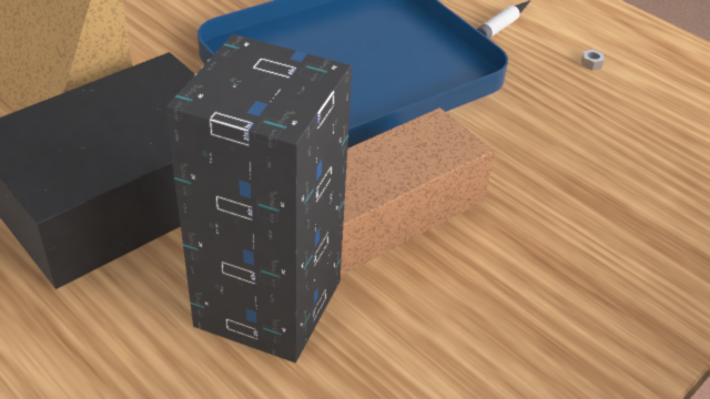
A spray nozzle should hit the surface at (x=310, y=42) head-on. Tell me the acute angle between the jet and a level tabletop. 90 degrees
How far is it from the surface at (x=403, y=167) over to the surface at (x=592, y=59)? 30.1 cm
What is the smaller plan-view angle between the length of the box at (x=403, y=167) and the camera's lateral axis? 37 degrees
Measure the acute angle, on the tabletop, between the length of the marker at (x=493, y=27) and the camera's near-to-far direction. 38 degrees
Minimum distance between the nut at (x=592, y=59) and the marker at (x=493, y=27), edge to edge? 8.4 cm
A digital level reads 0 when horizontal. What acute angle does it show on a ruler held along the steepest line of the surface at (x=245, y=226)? 90 degrees
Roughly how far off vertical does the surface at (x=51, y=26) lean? 28 degrees
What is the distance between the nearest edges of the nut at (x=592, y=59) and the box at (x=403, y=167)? 21.5 cm
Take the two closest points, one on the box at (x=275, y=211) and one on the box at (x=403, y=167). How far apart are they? 0.5 cm
